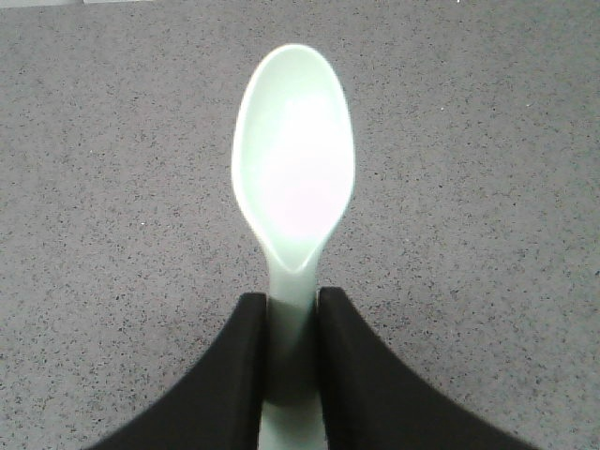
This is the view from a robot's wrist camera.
the spot at pixel (39, 170) depth from viewpoint: 477 mm
the spot at pixel (52, 48) depth value: 560 mm
the spot at pixel (108, 20) or the spot at pixel (567, 400) in front: the spot at pixel (567, 400)
the spot at pixel (567, 400) → the spot at pixel (108, 20) length: 624 mm
the spot at pixel (427, 60) camera depth: 541 mm
the spot at pixel (529, 420) distance from viewpoint: 360 mm
depth at the spot at pixel (544, 22): 567 mm
real distance the spot at pixel (529, 420) to the spot at pixel (427, 60): 381 mm
